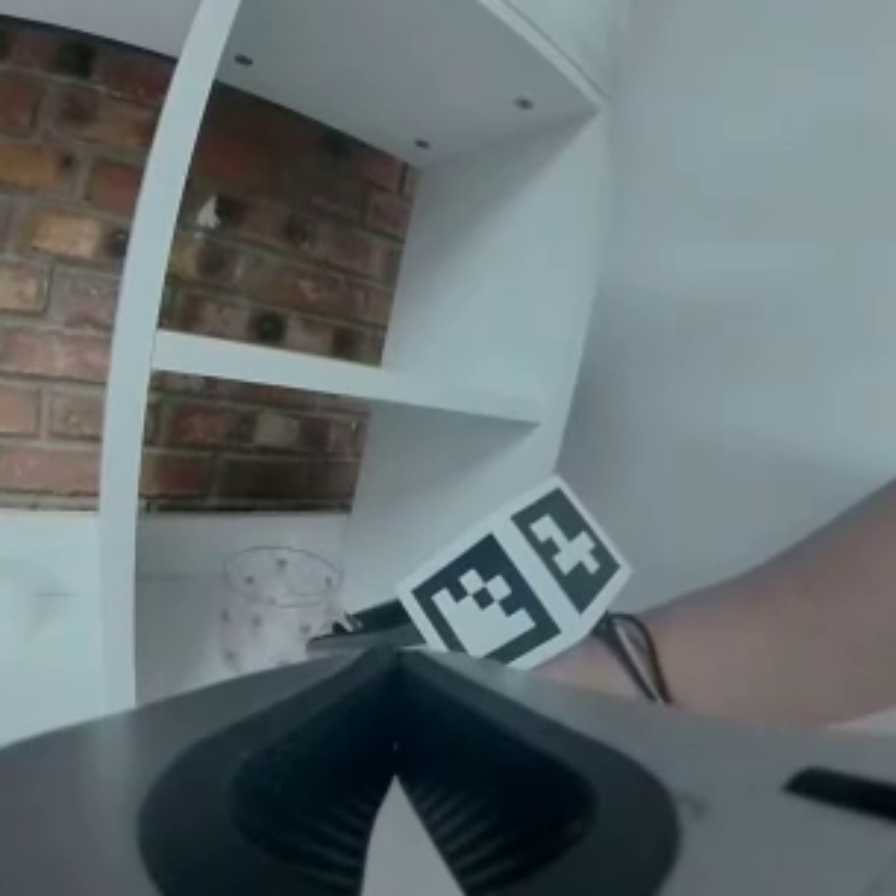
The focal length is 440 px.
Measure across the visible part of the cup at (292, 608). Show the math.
Actual span ≈ 8.1 cm
Endpoints: (221, 608), (336, 608)
Apparent span = 336 - 221 = 115 px
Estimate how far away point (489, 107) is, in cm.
31.4
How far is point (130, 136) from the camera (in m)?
0.358
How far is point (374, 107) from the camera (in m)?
0.346
